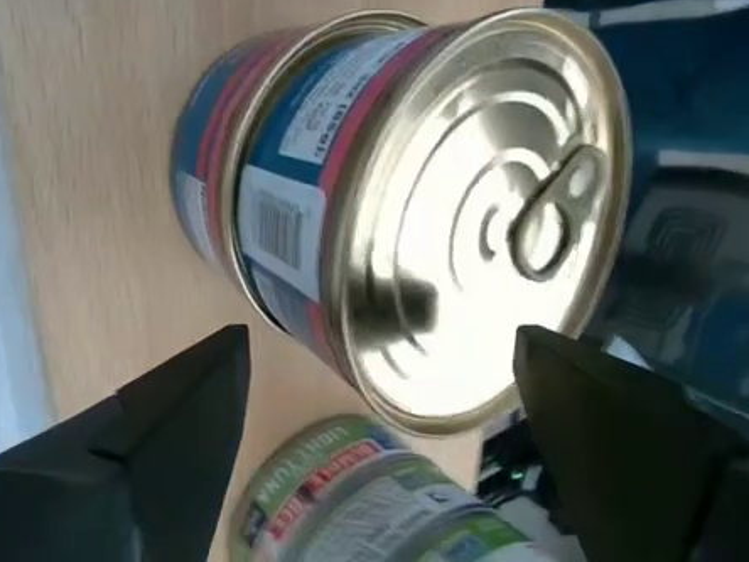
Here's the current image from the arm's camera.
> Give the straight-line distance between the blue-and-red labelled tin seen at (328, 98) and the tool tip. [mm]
about 52 millimeters
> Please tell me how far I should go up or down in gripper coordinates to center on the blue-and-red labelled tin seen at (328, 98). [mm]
up: 49 millimeters
